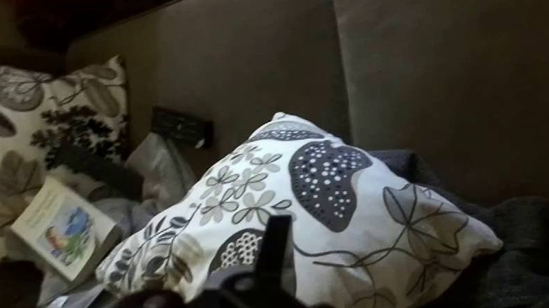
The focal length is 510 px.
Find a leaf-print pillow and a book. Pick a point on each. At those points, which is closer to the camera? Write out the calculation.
Leaf-print pillow: pixel (334, 222), depth ≈ 54.7 cm
Book: pixel (67, 229), depth ≈ 93.1 cm
Compare the depths: 54.7 < 93.1
Closer to the camera: leaf-print pillow
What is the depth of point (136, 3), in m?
1.26
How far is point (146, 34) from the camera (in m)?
1.05
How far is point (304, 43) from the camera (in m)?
0.83
